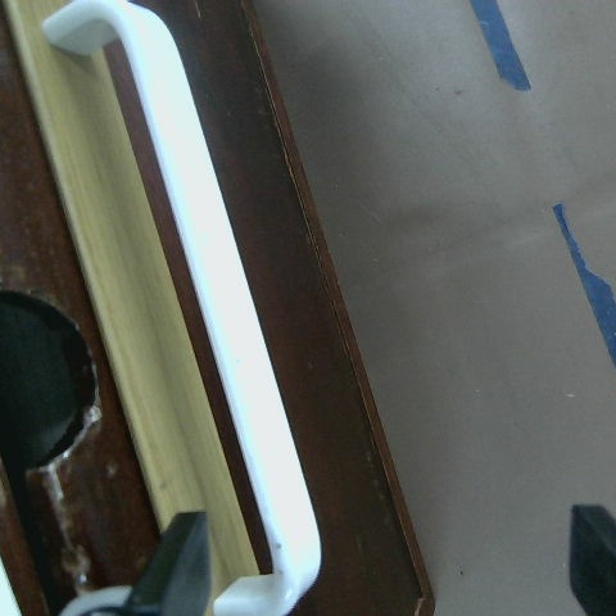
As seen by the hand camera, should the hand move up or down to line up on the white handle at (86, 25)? up
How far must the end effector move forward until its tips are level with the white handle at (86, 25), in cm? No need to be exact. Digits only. 1
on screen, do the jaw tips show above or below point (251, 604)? above
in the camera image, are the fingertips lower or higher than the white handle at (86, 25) lower
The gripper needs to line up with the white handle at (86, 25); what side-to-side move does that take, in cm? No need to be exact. left 8
